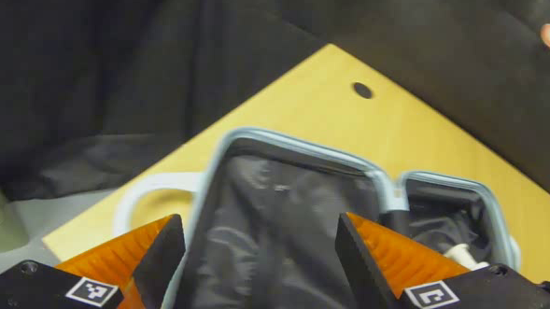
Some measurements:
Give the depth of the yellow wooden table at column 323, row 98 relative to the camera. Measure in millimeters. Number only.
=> 561
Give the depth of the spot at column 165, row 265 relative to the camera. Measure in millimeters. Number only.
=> 116
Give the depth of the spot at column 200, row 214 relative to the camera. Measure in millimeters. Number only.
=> 262
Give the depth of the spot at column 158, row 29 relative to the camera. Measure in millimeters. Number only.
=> 642
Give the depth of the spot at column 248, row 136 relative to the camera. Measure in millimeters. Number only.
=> 347
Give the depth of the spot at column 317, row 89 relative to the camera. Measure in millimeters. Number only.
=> 576
